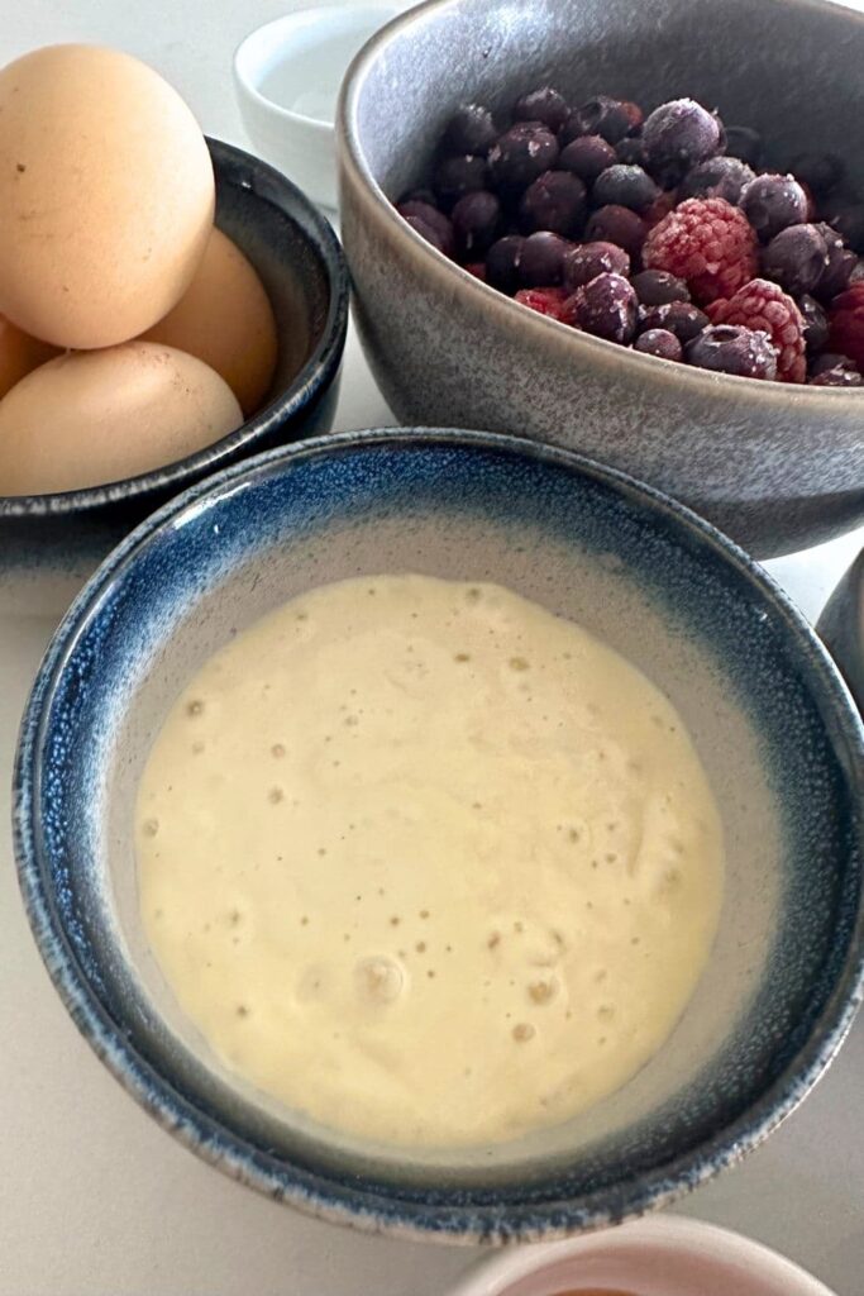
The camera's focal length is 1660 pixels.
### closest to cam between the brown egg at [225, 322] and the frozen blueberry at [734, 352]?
the frozen blueberry

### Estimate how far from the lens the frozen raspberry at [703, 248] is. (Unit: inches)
12.6 in

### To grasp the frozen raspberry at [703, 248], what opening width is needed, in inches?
0.8 in

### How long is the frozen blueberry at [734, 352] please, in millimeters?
16 mm

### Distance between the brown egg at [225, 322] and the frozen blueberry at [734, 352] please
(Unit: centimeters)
10.7 cm

